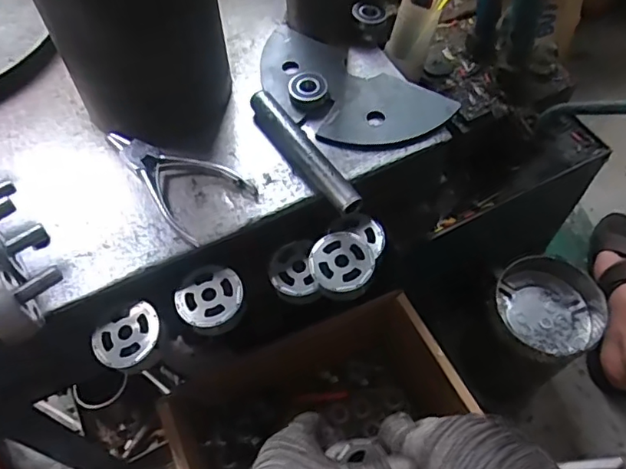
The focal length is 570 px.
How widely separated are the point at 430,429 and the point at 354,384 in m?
0.401

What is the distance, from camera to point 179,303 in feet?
1.445

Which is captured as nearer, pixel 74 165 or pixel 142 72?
pixel 142 72

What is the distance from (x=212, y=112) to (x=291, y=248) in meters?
0.138

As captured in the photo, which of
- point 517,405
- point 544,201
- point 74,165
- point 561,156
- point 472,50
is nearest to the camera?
point 74,165

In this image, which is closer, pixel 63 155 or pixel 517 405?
pixel 63 155

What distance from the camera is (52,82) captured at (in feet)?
1.760

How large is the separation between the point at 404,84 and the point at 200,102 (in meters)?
0.183

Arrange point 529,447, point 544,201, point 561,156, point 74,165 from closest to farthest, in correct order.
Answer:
point 529,447
point 74,165
point 561,156
point 544,201

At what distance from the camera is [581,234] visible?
38.04 inches

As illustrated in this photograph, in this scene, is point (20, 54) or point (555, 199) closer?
point (20, 54)

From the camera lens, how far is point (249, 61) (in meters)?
0.544

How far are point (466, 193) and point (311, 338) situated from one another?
0.296 m

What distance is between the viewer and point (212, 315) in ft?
1.434

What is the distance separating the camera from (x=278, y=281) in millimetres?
472

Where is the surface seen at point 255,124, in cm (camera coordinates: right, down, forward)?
(-5.1, -9.8, 50.5)

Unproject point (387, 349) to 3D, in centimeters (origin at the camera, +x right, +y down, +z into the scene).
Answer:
(10.3, 15.8, 78.1)

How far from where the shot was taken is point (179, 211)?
1.489ft

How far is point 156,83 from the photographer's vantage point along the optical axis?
44.9 cm

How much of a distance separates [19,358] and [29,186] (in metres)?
0.142

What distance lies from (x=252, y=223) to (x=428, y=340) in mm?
301

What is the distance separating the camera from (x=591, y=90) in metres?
1.252

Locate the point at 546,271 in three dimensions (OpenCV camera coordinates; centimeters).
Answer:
(29.5, 4.7, 71.8)
